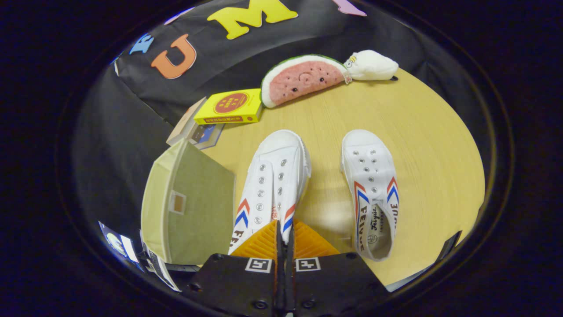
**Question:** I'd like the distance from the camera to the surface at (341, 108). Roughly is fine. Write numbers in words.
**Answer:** three hundred thirty-six millimetres

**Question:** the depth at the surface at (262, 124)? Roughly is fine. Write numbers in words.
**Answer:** four hundred thirty-eight millimetres

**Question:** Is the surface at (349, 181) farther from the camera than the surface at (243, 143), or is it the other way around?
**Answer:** the surface at (243, 143)

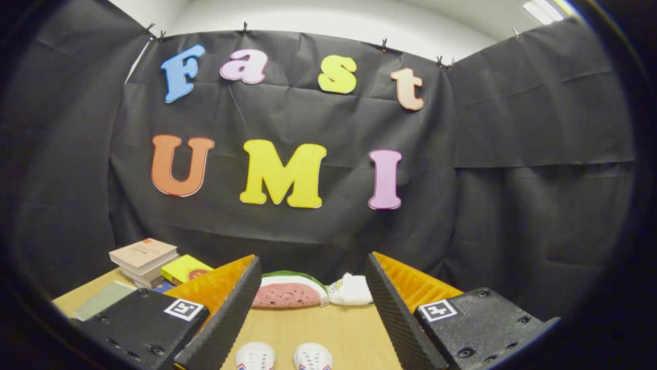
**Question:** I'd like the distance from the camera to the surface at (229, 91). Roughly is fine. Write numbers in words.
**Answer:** eight hundred seventy-eight millimetres

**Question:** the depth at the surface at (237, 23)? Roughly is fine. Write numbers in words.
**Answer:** eight hundred fifty-seven millimetres

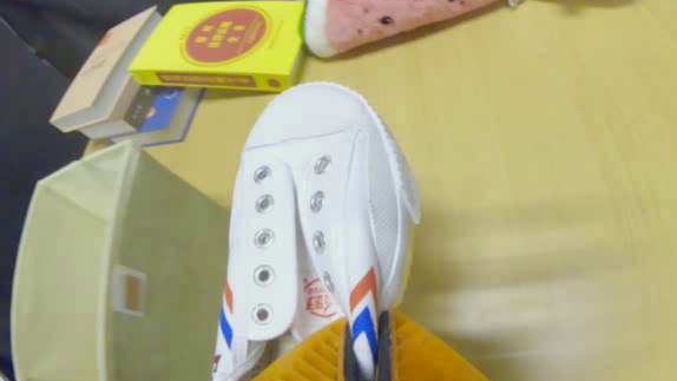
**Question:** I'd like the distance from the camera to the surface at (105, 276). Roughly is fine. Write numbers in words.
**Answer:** two hundred thirty-six millimetres

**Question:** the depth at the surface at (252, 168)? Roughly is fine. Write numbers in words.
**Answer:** one hundred seventy-one millimetres

